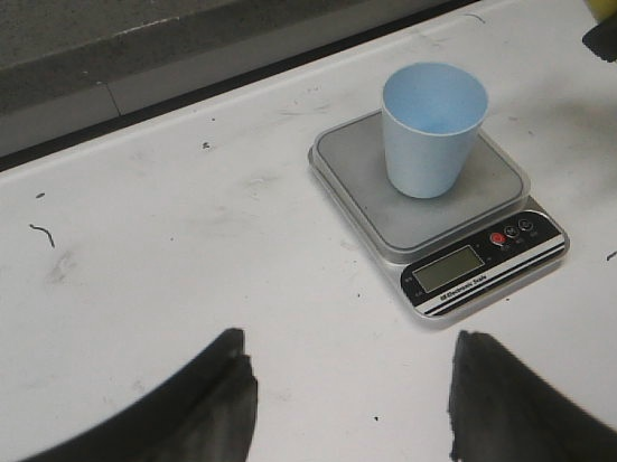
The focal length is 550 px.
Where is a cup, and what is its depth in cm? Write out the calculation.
Position in the image: (433, 106)
Edges: (435, 63), (435, 196)
Size in the image = 196 - 63 = 133 px
Real size ~ 9.9 cm
Distance = focal length * real size / size in the image = 550 * 9.9 / 133 = 40.9 cm
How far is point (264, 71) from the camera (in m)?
0.58
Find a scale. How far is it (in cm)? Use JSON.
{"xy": [456, 251], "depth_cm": 42.9}
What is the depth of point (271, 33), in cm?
54.4
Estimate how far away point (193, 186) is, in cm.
49.1
